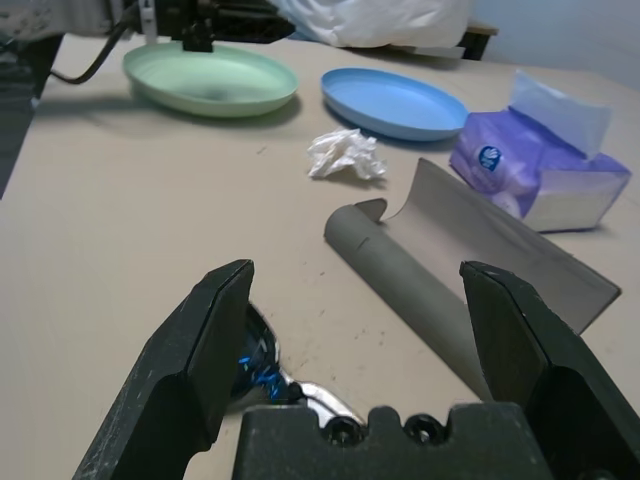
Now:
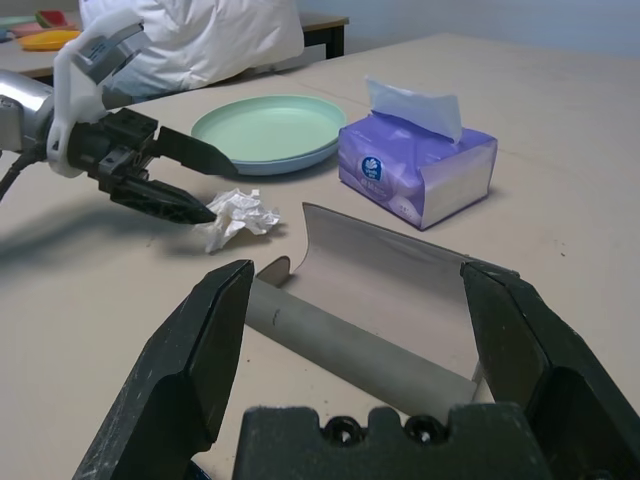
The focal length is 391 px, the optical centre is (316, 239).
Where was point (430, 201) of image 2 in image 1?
[538, 207]
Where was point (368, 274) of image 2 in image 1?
[455, 246]
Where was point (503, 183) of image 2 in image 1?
[613, 225]
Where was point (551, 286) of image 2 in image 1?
[637, 330]
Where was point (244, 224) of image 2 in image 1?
[353, 162]
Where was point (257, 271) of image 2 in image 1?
[350, 208]
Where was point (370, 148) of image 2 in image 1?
[495, 138]
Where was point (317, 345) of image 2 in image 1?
[393, 280]
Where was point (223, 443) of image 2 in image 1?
[283, 325]
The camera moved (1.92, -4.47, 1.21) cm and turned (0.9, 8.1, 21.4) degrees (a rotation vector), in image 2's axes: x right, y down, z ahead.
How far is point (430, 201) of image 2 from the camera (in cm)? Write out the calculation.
In image 1: (538, 207)
Lens distortion: small
Corrected for the turn = (538, 207) rotated by (-0.9, -8.1, -21.4) degrees = (447, 151)
Disparity in y = 151 - 201 = -50 px
Pixels from centre = 151 - 239 = -88 px
Depth = (focal length × move down - pixels from centre × move ahead) / disparity = (391 × (-4.47) - (-88) × 1.21) / (-50) = (-1747.77 - (-106.48)) / (-50) = -1641.29 / (-50) = 32.8 cm
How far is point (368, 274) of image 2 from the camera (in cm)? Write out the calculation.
In image 1: (455, 246)
Lens distortion: small
Corrected for the turn = (455, 246) rotated by (-0.9, -8.1, -21.4) degrees = (391, 212)
Disparity in y = 212 - 274 = -62 px
Pixels from centre = 212 - 239 = -27 px
Depth = (focal length × move down - pixels from centre × move ahead) / disparity = (391 × (-4.47) - (-27) × 1.21) / (-62) = (-1747.77 - (-32.67)) / (-62) = -1715.1 / (-62) = 27.7 cm
